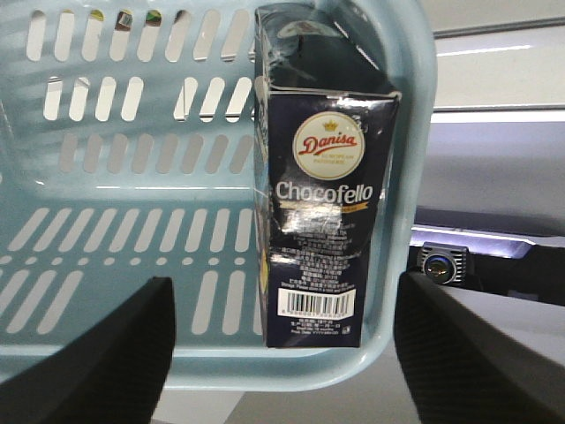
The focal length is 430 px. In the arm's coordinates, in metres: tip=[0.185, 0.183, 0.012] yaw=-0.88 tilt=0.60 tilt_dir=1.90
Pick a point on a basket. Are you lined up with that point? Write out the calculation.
Basket: at (106, 176)
Going straight down, the gripper lands at: (357, 256)
Gap right in the image ~ -0.223 m
Gap up in the image ~ 0.008 m
Image right, in the arm's axes = (cos(yaw), sin(yaw)) = (cos(-0.88), sin(-0.88)) = (0.637, -0.771)
Image up, in the arm's axes = (-sin(yaw), cos(yaw)) = (0.771, 0.637)
Move = gap right * image right + gap up * image up = -0.223 * (0.637, -0.771) + 0.008 * (0.771, 0.637) = (-0.136, 0.177) m
Goal = tip + move = (0.185, 0.183) + (-0.136, 0.177) = (0.049, 0.360) m
Distance to move = sqrt((-0.136)**2 + 0.177**2) = 0.223 m
Lined up (within 0.02 m)? 0.223 >= 0.02, so no
